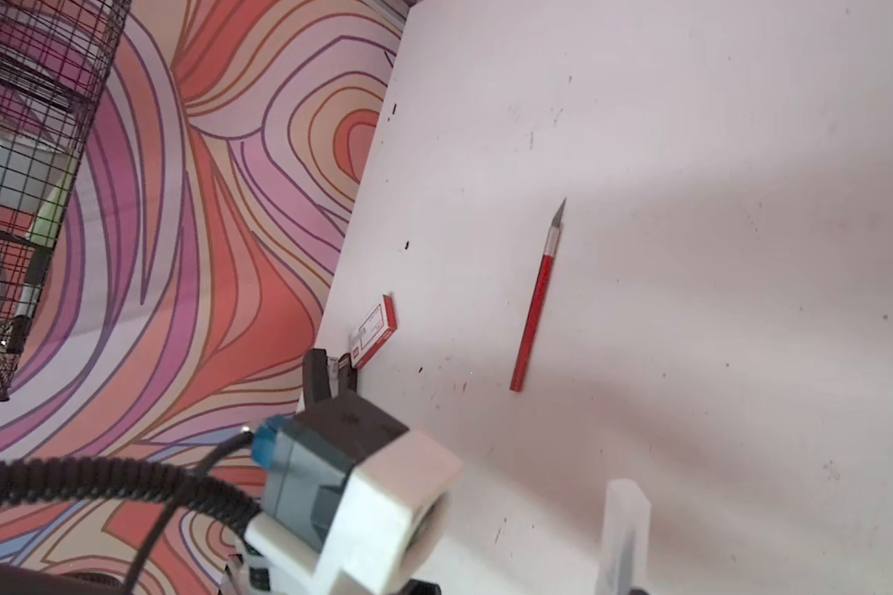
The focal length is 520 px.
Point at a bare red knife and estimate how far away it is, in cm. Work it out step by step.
Pixel: (556, 228)
Edges: (514, 391), (562, 202)
Size in pixels = √((562 - 514)² + (391 - 202)²) = 195 px
Physical size ≈ 13.6 cm
Depth = focal length × physical size / size in pixels = 520 × 13.6 / 195 = 36.3 cm
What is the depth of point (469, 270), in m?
0.45
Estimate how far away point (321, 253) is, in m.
0.68
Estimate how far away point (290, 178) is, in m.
0.65
